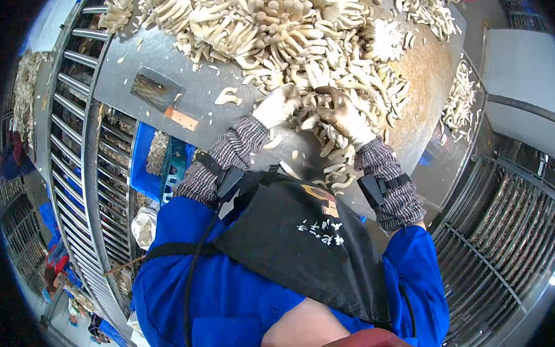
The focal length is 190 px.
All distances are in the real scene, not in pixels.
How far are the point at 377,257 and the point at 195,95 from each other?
1.940 ft

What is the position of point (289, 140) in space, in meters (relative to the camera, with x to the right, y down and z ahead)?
(0.036, -0.098, 0.562)

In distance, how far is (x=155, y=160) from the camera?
1256 millimetres

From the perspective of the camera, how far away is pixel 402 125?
561 mm

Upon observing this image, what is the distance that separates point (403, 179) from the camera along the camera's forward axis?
33.5cm

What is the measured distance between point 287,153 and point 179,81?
1.327 feet

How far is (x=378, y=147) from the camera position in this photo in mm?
351

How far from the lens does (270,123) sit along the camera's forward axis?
39.5 cm

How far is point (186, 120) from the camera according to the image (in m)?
0.49

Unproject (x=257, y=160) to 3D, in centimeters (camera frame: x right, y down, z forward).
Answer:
(-6.0, -4.0, 58.2)

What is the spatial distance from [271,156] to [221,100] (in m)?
0.22

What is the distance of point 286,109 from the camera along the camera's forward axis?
39.0cm

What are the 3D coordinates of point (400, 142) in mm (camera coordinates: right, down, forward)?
(445, -111, 591)

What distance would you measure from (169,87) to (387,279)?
666 mm

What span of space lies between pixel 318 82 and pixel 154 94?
488mm

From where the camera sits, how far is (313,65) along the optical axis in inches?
17.74

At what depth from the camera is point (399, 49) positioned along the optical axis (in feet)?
1.21

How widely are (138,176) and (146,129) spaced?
35.3 cm
